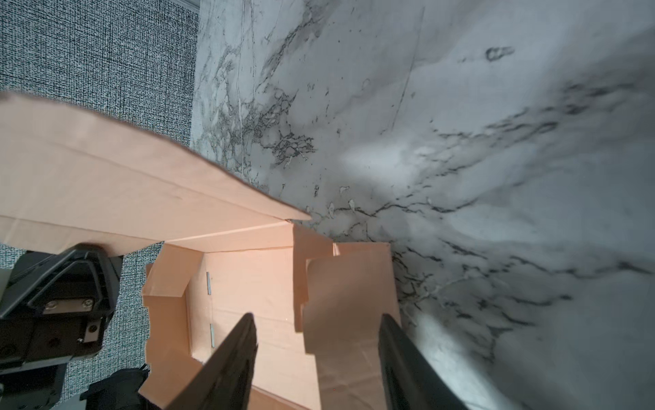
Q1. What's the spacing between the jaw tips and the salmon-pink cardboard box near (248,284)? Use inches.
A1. 5.1 in

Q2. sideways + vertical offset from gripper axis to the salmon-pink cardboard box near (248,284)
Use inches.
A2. left: 2.6 in, then down: 2.7 in

